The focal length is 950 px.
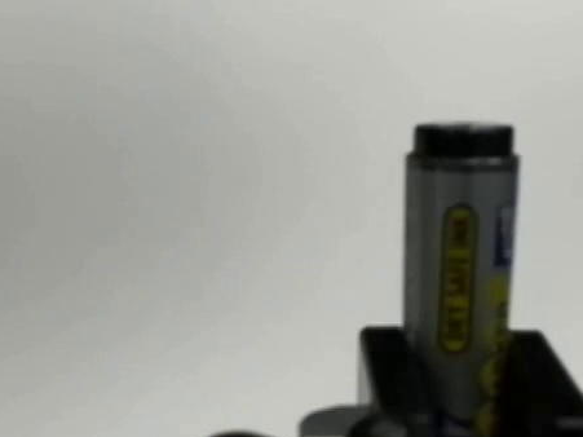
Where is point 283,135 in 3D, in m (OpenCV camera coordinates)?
(-0.003, -0.035, 0.404)

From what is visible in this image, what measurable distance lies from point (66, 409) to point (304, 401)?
8.4cm

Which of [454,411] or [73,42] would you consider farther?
[73,42]

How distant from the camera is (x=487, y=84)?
0.437 meters

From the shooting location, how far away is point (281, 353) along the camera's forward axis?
0.347 metres

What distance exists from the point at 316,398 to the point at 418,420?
0.212 meters

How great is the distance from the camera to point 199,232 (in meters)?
0.371

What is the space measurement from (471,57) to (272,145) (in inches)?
4.36

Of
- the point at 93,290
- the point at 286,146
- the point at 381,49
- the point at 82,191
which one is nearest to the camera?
the point at 93,290

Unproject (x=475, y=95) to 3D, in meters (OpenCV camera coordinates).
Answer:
(0.082, -0.055, 0.431)

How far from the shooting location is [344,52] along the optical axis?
1.428ft

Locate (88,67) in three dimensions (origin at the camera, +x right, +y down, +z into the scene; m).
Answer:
(-0.086, -0.064, 0.409)

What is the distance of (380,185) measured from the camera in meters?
0.396

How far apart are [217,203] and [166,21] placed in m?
0.100

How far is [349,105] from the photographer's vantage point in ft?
1.372

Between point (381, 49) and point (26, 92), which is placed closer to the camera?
point (26, 92)

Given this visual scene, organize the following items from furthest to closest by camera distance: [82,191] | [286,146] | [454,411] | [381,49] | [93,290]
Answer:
[381,49] → [286,146] → [82,191] → [93,290] → [454,411]

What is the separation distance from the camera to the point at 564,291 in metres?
0.379

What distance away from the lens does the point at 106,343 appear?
0.340 meters

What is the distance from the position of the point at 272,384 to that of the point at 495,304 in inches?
7.35

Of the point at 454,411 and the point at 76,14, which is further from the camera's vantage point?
the point at 76,14

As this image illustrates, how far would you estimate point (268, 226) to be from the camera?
0.377 meters
